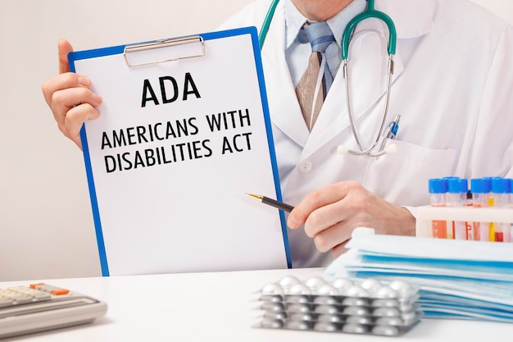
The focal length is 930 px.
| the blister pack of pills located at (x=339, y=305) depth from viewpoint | 78.4 centimetres |
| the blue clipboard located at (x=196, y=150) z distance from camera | 109.9 centimetres |
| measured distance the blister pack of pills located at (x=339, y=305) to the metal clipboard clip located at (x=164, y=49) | 44.9 centimetres |
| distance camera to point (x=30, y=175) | 158.8 centimetres |
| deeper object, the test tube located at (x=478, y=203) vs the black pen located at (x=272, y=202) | the black pen |
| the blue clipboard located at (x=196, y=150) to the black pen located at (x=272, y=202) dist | 11.1 centimetres |
